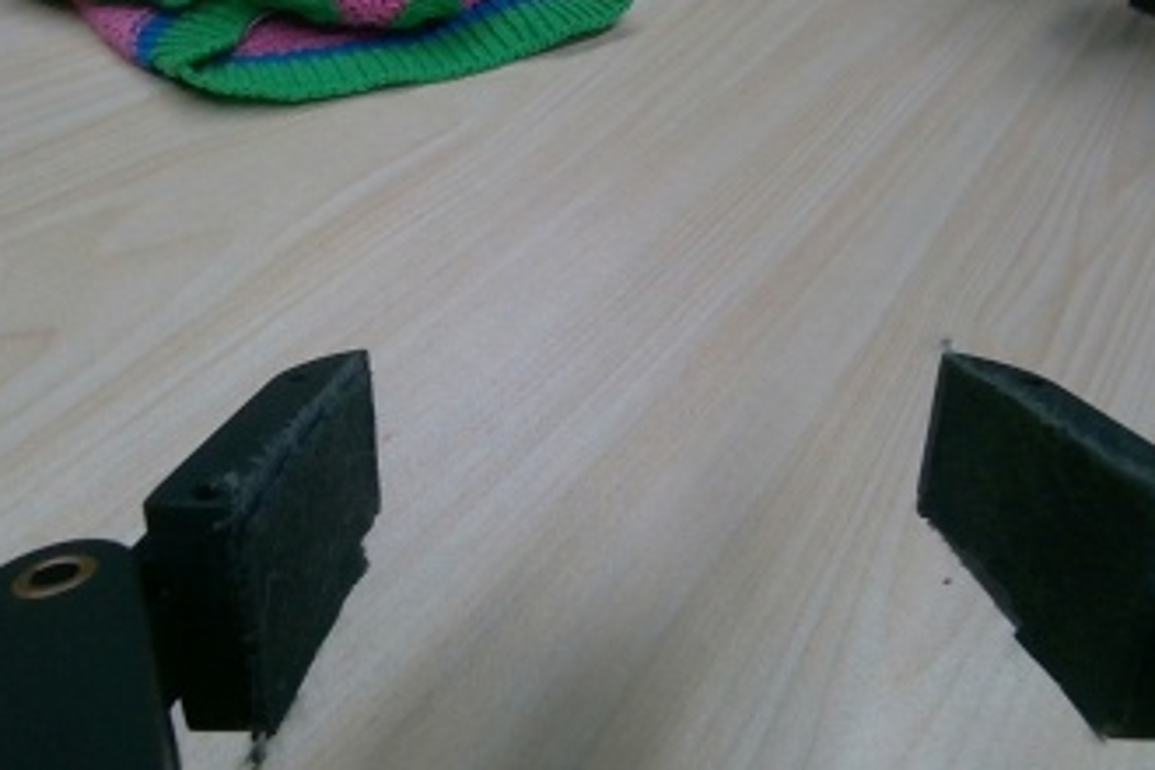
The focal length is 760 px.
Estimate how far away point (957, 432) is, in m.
0.09
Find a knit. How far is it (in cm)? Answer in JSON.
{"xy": [278, 15], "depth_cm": 22.9}
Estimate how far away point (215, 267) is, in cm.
17.1
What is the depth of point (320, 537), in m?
0.08
